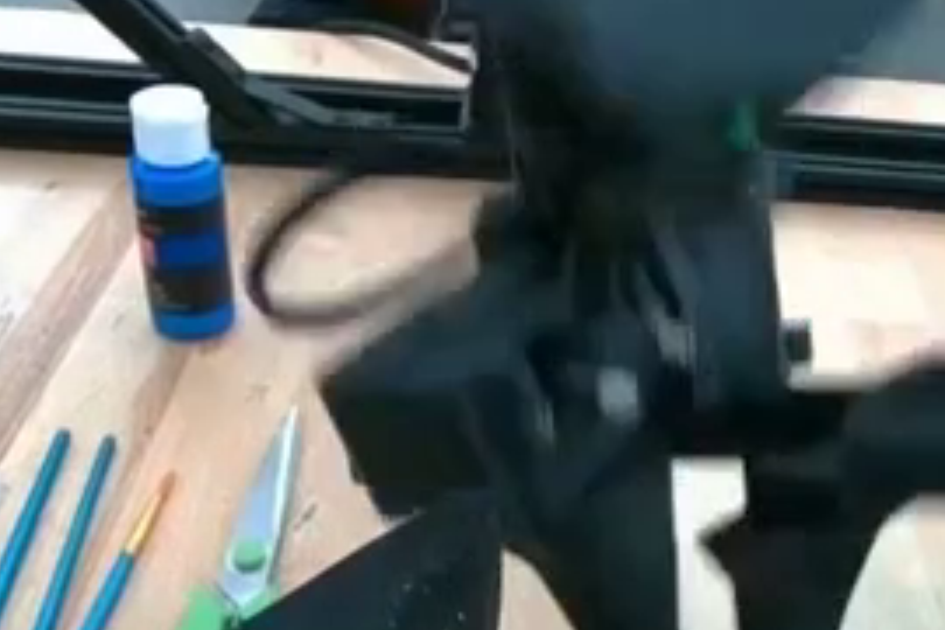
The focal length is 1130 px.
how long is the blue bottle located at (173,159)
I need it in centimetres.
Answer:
10.1
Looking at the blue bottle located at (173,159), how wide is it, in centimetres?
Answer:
3.0
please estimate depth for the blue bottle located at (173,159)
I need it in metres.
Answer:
0.417
